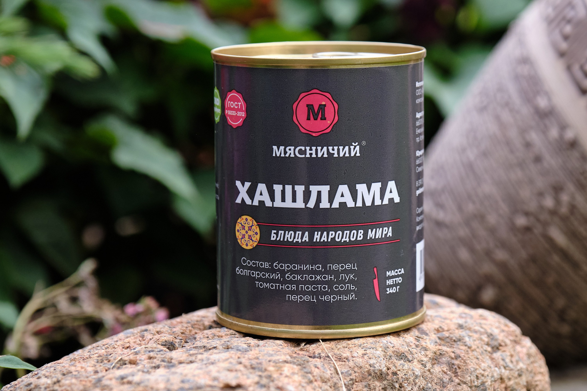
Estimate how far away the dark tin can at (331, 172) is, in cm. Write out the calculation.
Edges: (318, 41), (318, 338)
Real size: about 10.7 cm
Size in pixels = 338 - 41 = 297 px
Focal length: about 1840 px
Distance from the camera = focal length * real size / size in pixels = 1840 * 10.7 / 297 = 66.3 cm
